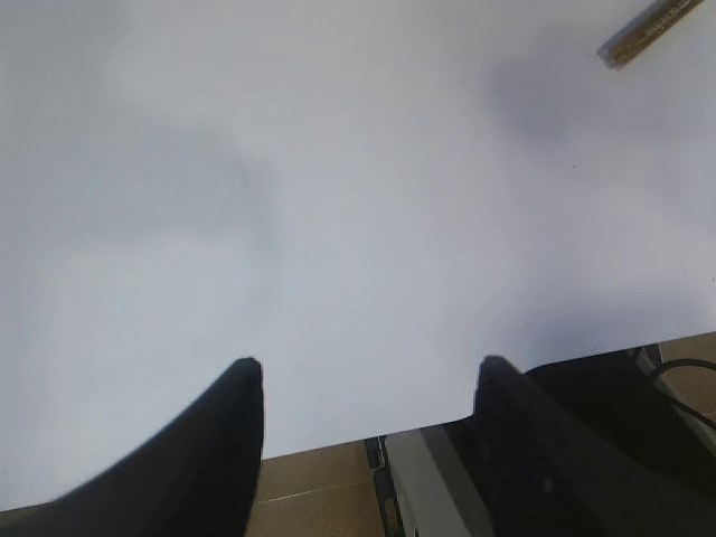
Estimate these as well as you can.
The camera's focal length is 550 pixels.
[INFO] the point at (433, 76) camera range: 332 mm
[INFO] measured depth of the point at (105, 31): 322 mm
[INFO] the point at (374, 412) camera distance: 346 mm
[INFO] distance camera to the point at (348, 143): 333 mm
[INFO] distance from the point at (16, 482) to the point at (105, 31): 276 mm
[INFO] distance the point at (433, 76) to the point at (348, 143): 65 mm
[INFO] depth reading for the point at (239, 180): 332 mm
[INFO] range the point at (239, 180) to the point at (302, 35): 94 mm
